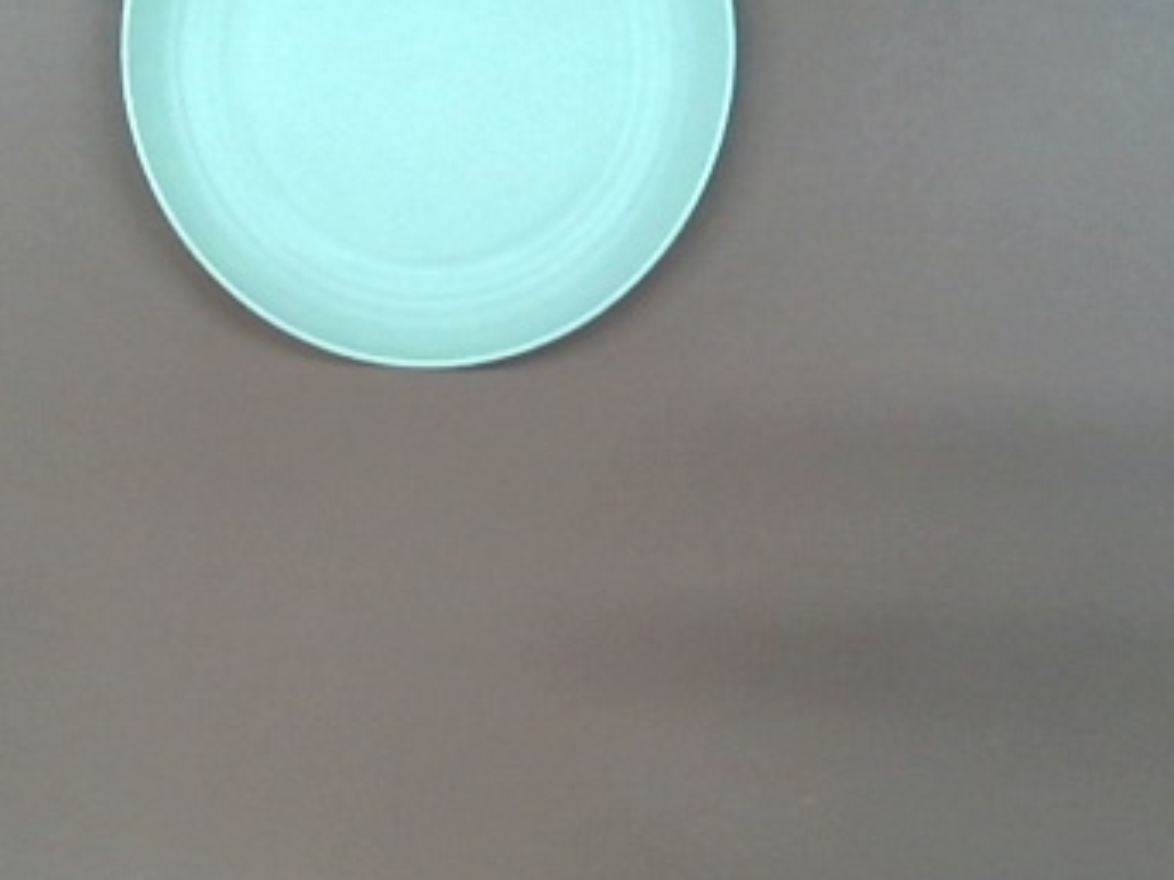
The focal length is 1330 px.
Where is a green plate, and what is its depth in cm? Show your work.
Pixel: (429, 32)
Opposite edges: (124, 46), (734, 46)
Apparent span = 734 - 124 = 610 px
Real span ≈ 22.5 cm
Distance = focal length × real span / apparent span = 1330 × 22.5 / 610 = 49.1 cm
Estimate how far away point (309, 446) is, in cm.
55.0
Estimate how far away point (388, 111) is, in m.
0.509
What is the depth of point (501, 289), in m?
0.522
